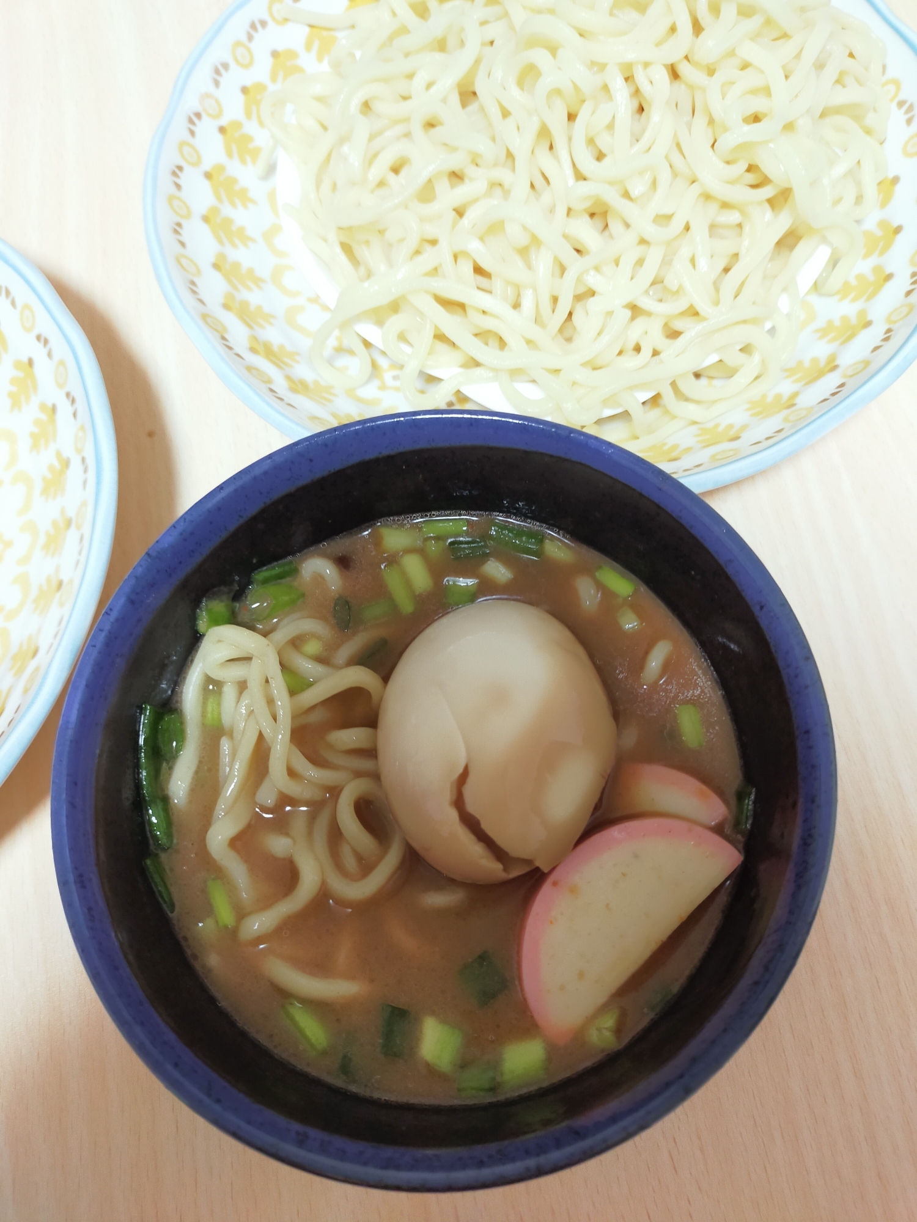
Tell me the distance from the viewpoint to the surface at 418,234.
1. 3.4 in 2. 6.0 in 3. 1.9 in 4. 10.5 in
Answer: 4.
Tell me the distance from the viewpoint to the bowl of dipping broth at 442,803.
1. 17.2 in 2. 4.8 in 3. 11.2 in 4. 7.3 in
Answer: 4.
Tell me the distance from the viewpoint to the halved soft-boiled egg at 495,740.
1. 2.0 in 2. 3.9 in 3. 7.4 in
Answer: 3.
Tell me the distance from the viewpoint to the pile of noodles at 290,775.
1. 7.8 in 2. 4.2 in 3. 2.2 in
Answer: 1.
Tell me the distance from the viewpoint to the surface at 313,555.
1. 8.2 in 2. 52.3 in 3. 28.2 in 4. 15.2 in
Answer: 1.
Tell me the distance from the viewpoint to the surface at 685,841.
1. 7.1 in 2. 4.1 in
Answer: 1.
